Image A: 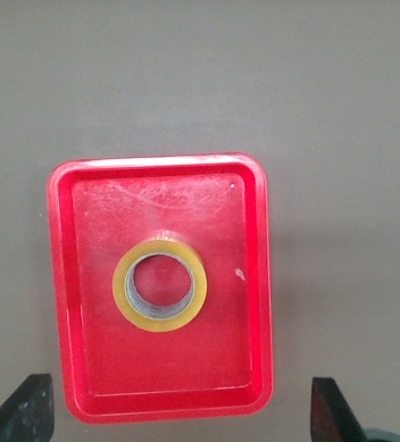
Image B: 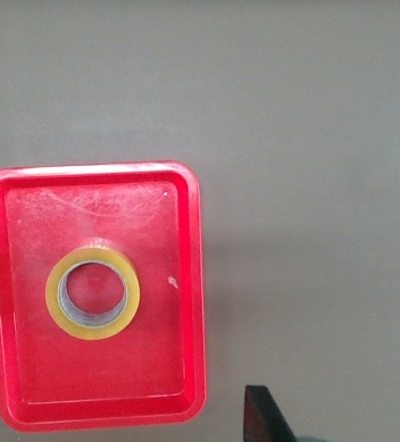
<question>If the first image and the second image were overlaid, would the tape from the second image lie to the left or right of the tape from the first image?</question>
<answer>left</answer>
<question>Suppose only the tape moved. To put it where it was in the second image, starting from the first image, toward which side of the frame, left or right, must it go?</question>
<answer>left</answer>
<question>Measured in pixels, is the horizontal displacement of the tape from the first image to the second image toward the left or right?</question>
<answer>left</answer>
